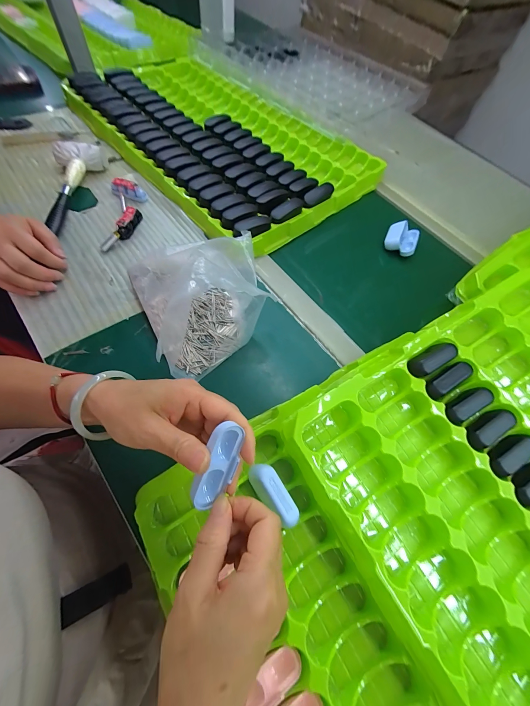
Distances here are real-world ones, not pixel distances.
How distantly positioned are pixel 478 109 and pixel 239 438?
177.0cm

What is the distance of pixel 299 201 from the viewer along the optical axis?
464 mm

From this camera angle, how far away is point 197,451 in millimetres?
190

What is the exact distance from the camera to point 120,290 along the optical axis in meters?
0.383

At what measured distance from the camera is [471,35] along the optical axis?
0.836 m

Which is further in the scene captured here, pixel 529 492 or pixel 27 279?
pixel 27 279

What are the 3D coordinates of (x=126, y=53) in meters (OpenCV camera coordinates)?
(-0.319, -0.693, 0.630)

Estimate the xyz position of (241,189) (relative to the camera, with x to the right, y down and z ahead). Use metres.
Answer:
(-0.040, -0.276, 0.461)

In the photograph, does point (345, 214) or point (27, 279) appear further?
point (345, 214)

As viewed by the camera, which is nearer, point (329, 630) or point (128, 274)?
point (329, 630)

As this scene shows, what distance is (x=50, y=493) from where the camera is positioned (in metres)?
0.325

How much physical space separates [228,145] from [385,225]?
33.6 centimetres

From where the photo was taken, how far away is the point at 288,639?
0.740 ft

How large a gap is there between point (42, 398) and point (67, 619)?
0.666 feet

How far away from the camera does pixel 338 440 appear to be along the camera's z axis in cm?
28.8

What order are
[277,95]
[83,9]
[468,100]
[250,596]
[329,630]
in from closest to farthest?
[250,596]
[329,630]
[277,95]
[83,9]
[468,100]

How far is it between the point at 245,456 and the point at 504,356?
0.346 meters

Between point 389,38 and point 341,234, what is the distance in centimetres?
105.5

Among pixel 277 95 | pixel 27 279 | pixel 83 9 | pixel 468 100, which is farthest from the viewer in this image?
pixel 468 100

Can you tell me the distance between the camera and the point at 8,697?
0.539 feet

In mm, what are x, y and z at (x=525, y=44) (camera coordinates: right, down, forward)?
(963, -1141, 1007)

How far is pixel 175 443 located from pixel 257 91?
2.567 ft

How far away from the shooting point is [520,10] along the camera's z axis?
91.9 centimetres
